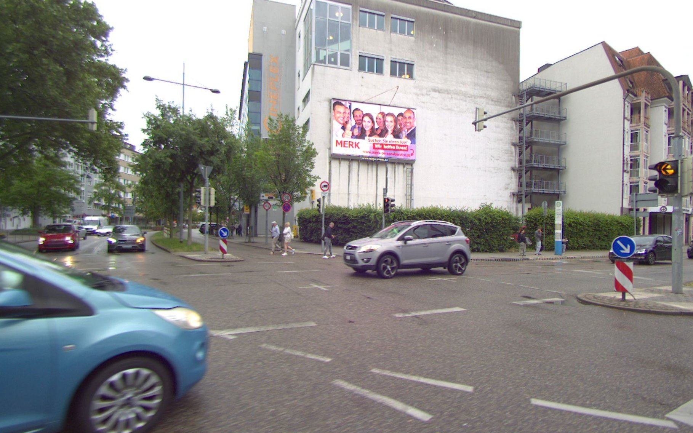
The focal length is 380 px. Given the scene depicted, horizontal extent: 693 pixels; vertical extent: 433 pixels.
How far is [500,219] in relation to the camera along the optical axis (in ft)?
80.8

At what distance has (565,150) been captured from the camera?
4544 cm

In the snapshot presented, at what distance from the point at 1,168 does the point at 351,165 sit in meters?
31.9

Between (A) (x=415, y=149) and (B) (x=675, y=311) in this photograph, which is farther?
(A) (x=415, y=149)

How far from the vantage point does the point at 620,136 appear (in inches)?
1593

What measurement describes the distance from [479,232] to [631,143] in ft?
104

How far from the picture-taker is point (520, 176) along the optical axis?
44396 millimetres

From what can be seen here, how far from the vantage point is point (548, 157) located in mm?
47785

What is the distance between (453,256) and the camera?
12084 millimetres

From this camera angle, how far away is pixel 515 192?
45150 millimetres

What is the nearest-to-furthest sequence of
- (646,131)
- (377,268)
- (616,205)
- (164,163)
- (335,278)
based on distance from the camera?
(335,278) < (377,268) < (164,163) < (616,205) < (646,131)

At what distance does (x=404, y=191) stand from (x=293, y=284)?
32.9m

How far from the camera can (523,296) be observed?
800cm

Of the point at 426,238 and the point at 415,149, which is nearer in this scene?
the point at 426,238

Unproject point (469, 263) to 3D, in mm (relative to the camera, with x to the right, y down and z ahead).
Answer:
(4042, 1494, 12244)

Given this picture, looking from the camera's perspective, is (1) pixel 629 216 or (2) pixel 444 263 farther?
(1) pixel 629 216

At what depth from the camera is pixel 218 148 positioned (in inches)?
822

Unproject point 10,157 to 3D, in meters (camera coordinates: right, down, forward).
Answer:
(-27.76, -4.68, 31.31)

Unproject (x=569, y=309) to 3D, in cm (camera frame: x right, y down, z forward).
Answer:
(458, 183, 763)

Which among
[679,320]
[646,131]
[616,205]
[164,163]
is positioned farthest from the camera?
[646,131]

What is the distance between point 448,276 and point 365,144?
29.1m

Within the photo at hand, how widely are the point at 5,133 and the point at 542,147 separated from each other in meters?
54.2

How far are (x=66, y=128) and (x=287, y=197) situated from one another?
12.0 m
